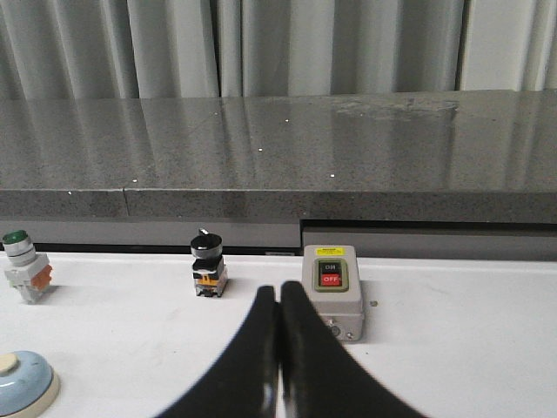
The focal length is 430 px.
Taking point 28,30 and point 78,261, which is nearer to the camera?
point 78,261

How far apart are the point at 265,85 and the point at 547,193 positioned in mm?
760

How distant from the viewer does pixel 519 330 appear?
0.415 metres

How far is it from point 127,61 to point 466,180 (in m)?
0.908

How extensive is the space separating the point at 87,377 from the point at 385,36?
0.938 m

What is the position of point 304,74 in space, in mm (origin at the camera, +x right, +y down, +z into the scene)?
(72, -315, 1089)

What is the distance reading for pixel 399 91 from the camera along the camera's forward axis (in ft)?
3.521

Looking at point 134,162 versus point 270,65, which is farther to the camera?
point 270,65

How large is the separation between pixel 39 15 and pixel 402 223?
1079 mm

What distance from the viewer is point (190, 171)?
58.8 centimetres

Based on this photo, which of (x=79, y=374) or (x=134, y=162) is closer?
(x=79, y=374)

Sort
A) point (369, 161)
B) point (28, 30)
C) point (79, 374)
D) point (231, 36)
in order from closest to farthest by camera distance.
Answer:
point (79, 374) → point (369, 161) → point (231, 36) → point (28, 30)

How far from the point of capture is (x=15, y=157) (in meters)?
0.681

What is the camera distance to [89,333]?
1.445ft

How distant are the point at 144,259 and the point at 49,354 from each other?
0.169 metres

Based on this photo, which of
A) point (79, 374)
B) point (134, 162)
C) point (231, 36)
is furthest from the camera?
point (231, 36)

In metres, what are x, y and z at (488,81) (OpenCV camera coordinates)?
(0.488, -0.269, 0.991)

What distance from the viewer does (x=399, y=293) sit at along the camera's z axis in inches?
18.60

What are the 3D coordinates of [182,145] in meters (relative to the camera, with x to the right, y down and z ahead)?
(-0.154, -0.087, 0.706)

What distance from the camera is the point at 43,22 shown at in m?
1.115

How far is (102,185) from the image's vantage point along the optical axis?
55.4 centimetres

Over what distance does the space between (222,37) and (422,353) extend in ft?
2.857

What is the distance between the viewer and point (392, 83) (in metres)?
1.052
